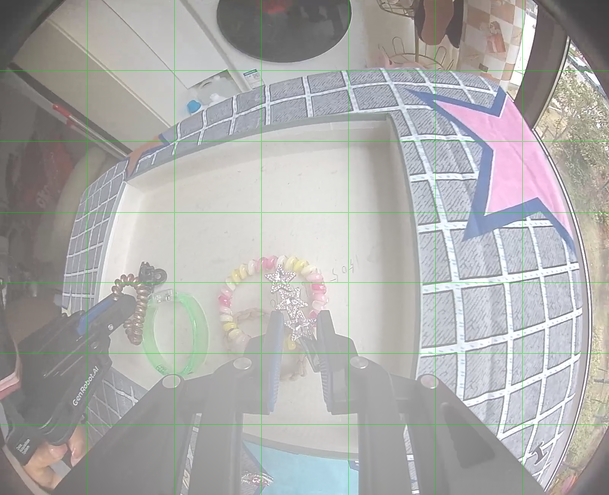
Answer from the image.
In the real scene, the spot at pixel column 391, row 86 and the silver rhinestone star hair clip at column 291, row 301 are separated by 218mm, point to point.
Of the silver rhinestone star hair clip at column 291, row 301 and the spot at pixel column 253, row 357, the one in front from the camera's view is the spot at pixel column 253, row 357.
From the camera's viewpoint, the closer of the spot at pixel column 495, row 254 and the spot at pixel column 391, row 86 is the spot at pixel column 495, row 254.
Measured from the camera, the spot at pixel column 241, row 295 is 159mm away.
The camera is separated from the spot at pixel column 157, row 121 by 672mm.
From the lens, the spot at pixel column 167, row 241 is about 200mm away.
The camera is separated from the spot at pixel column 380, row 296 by 133mm.
